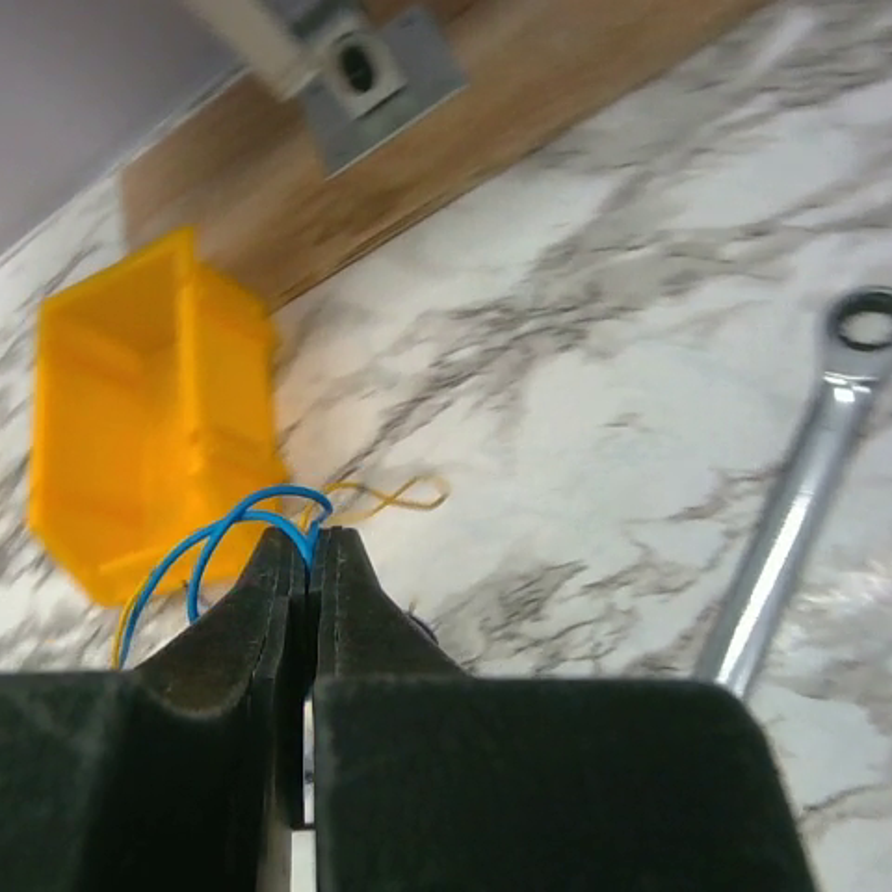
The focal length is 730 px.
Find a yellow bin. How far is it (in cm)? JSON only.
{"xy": [153, 417], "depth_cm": 47.0}
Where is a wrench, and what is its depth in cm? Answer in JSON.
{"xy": [855, 361], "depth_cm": 27.6}
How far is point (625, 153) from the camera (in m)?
0.371
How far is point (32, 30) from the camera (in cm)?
54.8
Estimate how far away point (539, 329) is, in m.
0.361
